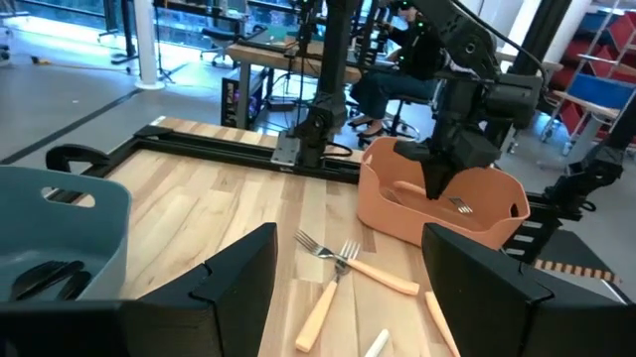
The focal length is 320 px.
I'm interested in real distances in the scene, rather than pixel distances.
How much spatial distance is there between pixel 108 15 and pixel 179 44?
88.6 cm

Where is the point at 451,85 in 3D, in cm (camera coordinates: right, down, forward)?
(20.1, -14.8, 49.5)

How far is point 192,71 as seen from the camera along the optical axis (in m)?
3.891

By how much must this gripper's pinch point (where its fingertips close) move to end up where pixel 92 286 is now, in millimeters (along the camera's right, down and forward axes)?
(-224, 79, 189)

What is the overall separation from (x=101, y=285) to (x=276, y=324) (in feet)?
0.620

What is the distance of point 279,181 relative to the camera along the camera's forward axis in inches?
25.81

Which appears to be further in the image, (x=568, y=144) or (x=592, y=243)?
(x=568, y=144)

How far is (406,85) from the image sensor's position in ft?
7.833

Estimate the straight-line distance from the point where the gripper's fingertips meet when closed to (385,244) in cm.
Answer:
45.5

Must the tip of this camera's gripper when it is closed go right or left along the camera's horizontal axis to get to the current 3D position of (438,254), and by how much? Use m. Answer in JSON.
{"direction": "right", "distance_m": 0.024}

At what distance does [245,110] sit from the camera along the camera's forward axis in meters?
2.047

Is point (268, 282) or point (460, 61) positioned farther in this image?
point (460, 61)

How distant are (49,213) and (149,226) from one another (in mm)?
125

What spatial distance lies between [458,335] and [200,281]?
0.220ft

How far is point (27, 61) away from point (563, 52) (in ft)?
19.071

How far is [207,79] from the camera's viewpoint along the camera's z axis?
372.8 centimetres

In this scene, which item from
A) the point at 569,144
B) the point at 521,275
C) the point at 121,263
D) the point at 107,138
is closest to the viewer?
the point at 521,275

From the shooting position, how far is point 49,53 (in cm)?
338.1

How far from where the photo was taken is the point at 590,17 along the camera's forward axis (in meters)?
3.616

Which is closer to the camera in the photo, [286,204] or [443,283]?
[443,283]

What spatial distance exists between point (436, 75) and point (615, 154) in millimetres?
445

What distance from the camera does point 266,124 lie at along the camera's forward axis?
264.9cm

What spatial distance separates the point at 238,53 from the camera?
1805 mm

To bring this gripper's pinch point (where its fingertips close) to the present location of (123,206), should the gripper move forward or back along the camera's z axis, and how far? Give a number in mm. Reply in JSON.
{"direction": "forward", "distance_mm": 252}

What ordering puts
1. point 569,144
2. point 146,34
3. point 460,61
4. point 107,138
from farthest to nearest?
point 569,144 > point 146,34 > point 107,138 > point 460,61

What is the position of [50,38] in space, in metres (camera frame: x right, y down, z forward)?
(-3.255, -1.725, 3.822)

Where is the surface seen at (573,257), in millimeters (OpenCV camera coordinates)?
(1641, 493, 2067)
